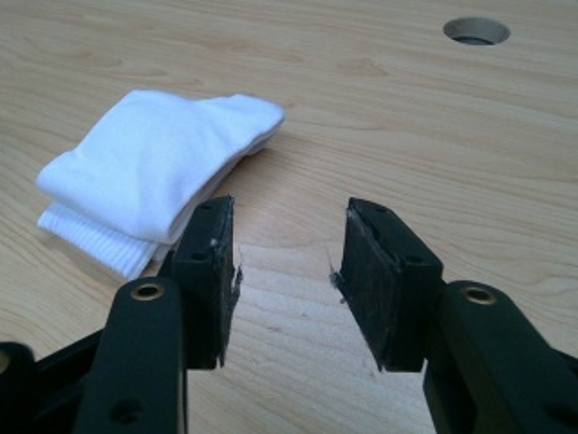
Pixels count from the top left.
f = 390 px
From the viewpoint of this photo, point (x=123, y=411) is 5 centimeters away.
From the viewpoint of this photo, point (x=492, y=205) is 21 centimeters away.
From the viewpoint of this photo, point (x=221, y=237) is 9 centimeters away.
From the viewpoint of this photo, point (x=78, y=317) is 18 centimeters away.
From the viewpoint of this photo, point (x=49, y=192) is 19 centimeters away.
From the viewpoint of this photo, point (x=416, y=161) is 23 centimeters away.
